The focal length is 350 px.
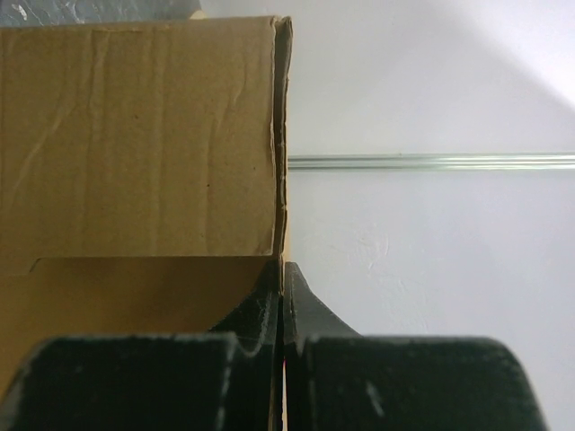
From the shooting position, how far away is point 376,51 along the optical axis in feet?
2.038

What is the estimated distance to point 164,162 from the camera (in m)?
0.119

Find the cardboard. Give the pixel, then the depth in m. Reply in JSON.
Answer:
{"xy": [136, 135], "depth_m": 0.120}

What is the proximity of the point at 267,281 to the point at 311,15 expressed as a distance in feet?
1.927

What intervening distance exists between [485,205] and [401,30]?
0.400 metres

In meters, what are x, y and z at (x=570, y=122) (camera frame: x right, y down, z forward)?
(0.577, -0.191, 0.706)

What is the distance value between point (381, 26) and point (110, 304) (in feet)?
1.964

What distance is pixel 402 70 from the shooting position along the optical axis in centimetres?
64.7

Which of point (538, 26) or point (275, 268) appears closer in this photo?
point (275, 268)

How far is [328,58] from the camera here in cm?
64.0

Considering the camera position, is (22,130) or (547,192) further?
(547,192)

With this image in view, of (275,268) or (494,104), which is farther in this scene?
(494,104)

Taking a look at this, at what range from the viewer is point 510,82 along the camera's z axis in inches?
25.40

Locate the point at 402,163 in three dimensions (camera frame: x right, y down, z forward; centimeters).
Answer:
(27.0, -12.2, 81.3)

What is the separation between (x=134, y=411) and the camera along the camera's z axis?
0.098 ft

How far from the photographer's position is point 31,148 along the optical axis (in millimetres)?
118

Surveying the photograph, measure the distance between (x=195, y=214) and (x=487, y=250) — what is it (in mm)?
712

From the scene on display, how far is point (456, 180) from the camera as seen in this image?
0.787 metres
